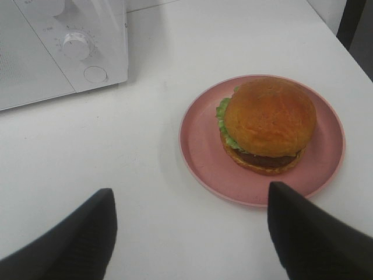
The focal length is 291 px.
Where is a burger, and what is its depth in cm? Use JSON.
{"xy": [269, 123], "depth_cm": 31.0}
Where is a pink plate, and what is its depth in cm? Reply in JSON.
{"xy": [204, 158], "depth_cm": 40.5}
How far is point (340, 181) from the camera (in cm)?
36.8
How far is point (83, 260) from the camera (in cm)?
8.6
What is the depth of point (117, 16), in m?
0.509
